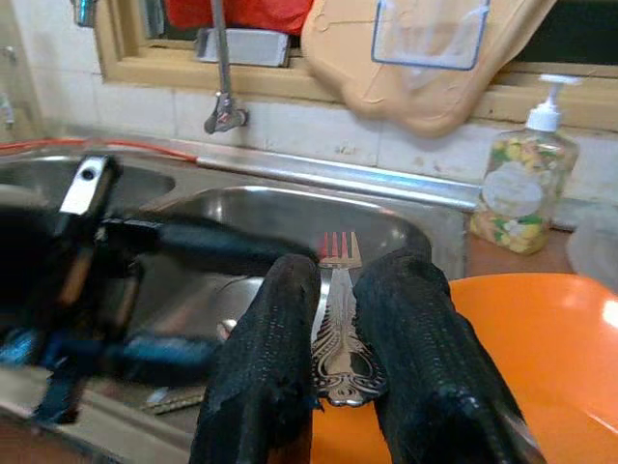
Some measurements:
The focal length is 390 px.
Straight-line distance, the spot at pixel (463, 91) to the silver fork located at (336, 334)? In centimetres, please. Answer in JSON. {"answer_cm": 49.2}
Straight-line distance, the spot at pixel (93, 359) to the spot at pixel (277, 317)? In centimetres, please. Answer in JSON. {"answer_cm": 9.6}
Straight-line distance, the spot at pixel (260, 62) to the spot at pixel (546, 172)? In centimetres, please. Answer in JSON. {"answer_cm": 45.7}
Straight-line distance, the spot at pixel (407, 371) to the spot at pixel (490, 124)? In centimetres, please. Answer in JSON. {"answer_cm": 53.0}
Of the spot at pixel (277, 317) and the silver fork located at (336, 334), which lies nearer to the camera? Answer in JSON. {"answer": "spot at pixel (277, 317)"}
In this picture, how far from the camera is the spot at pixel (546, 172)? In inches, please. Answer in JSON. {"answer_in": 15.2}
